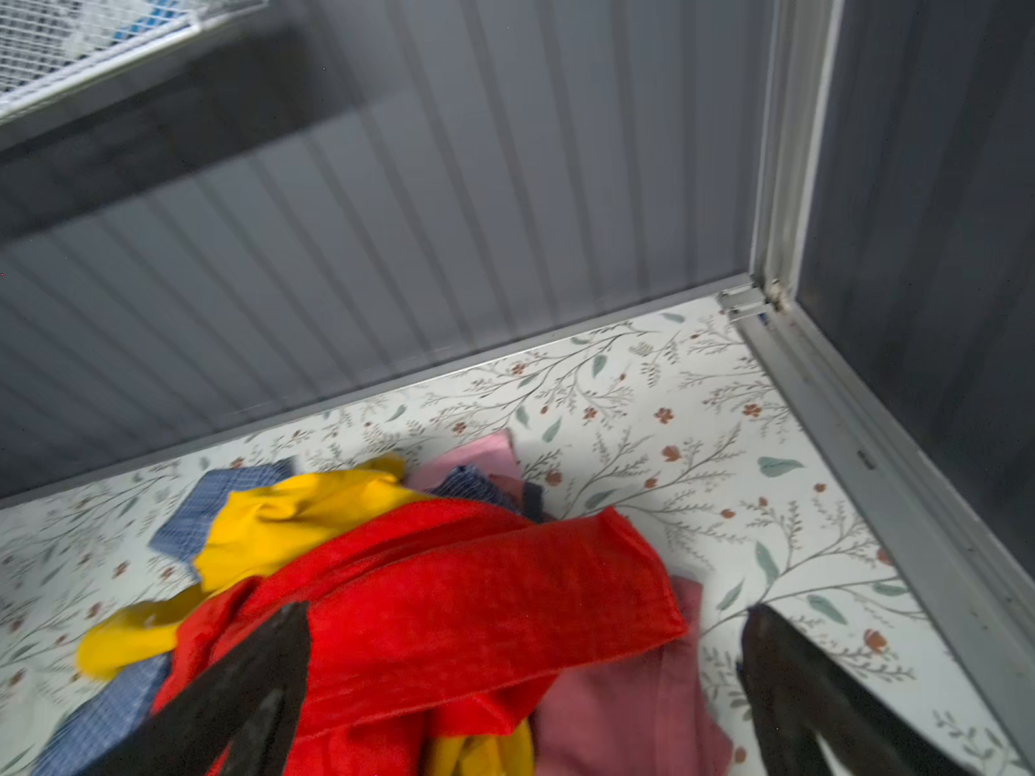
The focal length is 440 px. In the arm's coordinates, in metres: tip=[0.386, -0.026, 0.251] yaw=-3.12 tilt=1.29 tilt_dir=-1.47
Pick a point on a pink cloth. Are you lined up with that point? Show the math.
Pink cloth: at (620, 718)
Where the gripper would land if lowered straight down: (615, 752)
Offset right in the image ≈ 0.003 m
Offset up in the image ≈ 0.013 m
Image right, in the arm's axes = (cos(yaw), sin(yaw)) = (cos(-3.12), sin(-3.12)) = (-1.000, -0.022)
Image up, in the arm's axes = (-sin(yaw), cos(yaw)) = (0.022, -1.000)
Move = offset right · image right + offset up · image up = 0.003 · (-1.000, -0.022) + 0.013 · (0.022, -1.000) = (-0.003, -0.013) m
Target = tip + move = (0.386, -0.026) + (-0.003, -0.013) = (0.383, -0.039) m
Distance to move = √((-0.003)² + (-0.013)²) = 0.013 m
Lined up (within 0.02 m)? 0.013 < 0.02, so yes
